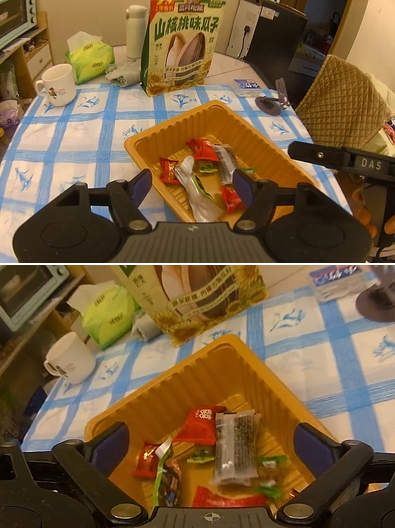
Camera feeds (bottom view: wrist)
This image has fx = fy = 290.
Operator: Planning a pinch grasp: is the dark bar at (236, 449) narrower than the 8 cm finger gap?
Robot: yes
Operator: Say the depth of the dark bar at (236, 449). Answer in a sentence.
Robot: The range from the camera to the dark bar at (236, 449) is 27.6 cm.
